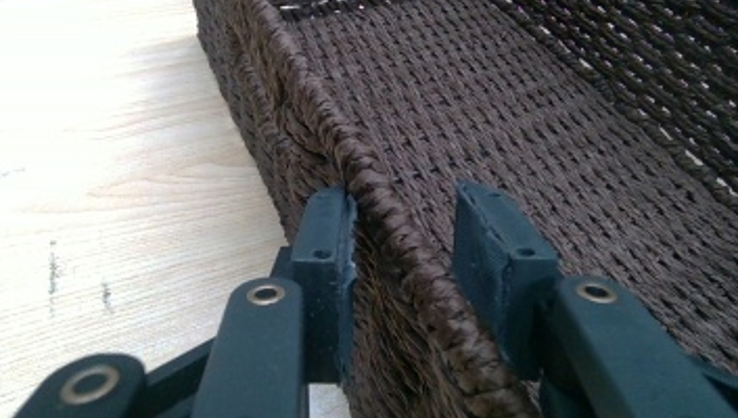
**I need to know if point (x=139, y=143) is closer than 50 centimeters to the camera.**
yes

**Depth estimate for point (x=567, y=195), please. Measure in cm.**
24.0 centimeters

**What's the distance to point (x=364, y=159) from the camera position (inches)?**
3.9 inches

